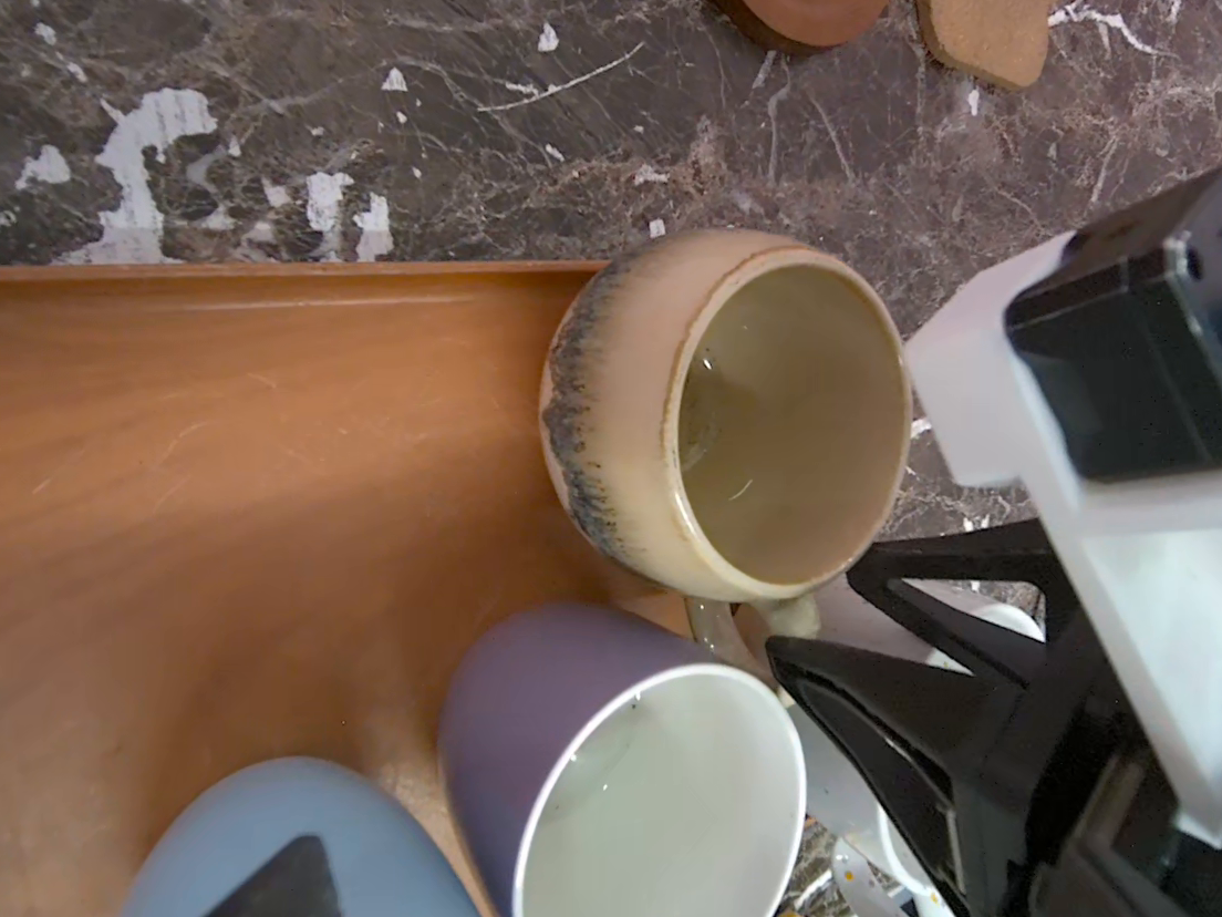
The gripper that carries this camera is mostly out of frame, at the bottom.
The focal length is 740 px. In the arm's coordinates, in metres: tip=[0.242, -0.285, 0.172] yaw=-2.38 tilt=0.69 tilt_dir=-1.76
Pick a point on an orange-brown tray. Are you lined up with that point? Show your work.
Orange-brown tray: at (193, 508)
Going straight down, the gripper lands at: (383, 594)
Gap right in the picture ~ -0.047 m
Gap up in the picture ~ 0.029 m
Picture right, in the arm's axes = (cos(yaw), sin(yaw)) = (cos(-2.38), sin(-2.38)) = (-0.724, -0.690)
Picture up, in the arm's axes = (-sin(yaw), cos(yaw)) = (0.690, -0.724)
Move = gap right * picture right + gap up * picture up = -0.047 * (-0.724, -0.690) + 0.029 * (0.690, -0.724) = (0.054, 0.011) m
Target = tip + move = (0.242, -0.285) + (0.054, 0.011) = (0.296, -0.274) m
Length of the move = sqrt(0.054**2 + 0.011**2) = 0.055 m
Lined up (within 0.02 m)? 0.055 >= 0.02, so no
